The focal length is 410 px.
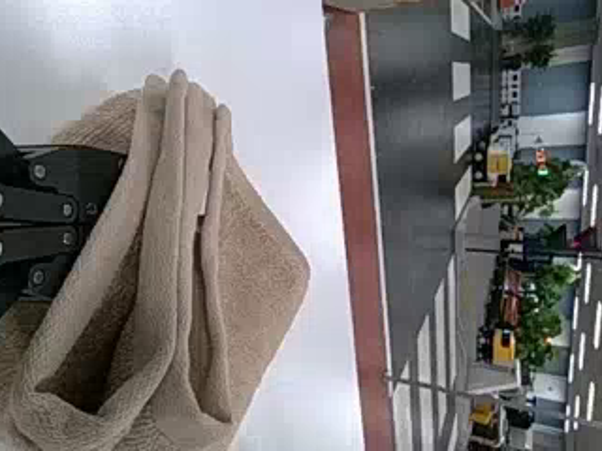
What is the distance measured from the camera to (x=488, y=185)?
8.27 meters

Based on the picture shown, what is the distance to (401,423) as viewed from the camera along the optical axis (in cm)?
399.9

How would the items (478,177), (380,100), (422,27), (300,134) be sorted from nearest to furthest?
(300,134) < (380,100) < (422,27) < (478,177)

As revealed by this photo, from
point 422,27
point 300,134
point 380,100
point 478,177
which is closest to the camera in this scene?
point 300,134

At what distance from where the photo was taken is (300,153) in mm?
430

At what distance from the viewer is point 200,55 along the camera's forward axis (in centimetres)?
29.9

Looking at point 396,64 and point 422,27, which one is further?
point 422,27

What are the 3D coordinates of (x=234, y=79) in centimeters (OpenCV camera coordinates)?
(-5.5, -12.0, 33.4)

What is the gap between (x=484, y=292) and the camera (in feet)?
32.30

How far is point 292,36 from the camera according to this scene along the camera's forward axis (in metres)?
0.41

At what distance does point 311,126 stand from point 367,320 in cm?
284.1

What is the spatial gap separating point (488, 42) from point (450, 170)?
5774 mm

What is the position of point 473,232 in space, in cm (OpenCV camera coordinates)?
(316.5, 12.0, 749.6)

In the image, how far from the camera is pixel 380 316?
11.079ft

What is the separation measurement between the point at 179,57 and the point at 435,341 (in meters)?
5.55

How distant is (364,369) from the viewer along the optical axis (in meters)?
3.08

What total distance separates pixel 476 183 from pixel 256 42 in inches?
344.83

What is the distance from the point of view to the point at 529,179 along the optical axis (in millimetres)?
8274

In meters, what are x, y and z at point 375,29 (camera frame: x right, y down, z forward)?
(0.570, -1.511, 3.111)

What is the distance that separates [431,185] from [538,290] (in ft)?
30.78

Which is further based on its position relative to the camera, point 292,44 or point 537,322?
point 537,322

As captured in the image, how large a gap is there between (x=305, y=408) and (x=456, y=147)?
6.50 m

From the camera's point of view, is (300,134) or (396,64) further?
(396,64)
